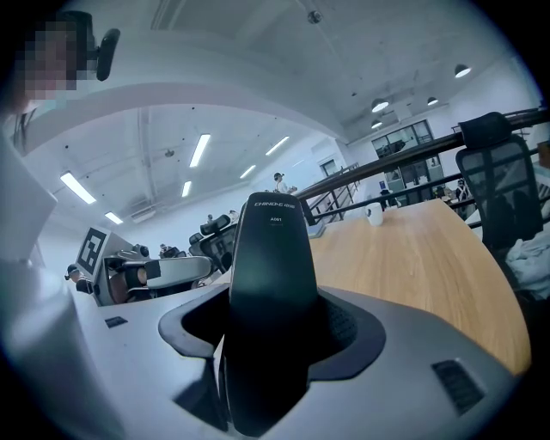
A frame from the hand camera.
Could you estimate how far pixel x=180, y=198 is from the camera? Answer in metres. Round it. Return JSON. Answer: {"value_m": 4.5}
Which is closest to the camera between pixel x=176, y=149 and pixel x=162, y=225? Return JSON. Answer: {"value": "pixel x=176, y=149"}
camera distance: pixel x=321, y=119 less than the black telephone seen at x=271, y=259? Return JSON. Answer: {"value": false}
Between pixel x=321, y=108 and pixel x=263, y=161, which is nearer the lens? Return JSON. Answer: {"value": "pixel x=321, y=108"}
Please tell me the depth of pixel x=186, y=125 as seen from the camera. Answer in metres. Round it. Return JSON. Answer: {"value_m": 2.3}
Kindly provide the distance between pixel x=162, y=225 and the black telephone seen at x=271, y=259. Answer in metres. Round it. Return JSON. Answer: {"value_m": 5.6}
Any idea how far pixel x=180, y=198 is from pixel x=186, y=125? Answer in metres. Round it. Return JSON. Answer: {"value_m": 3.1}
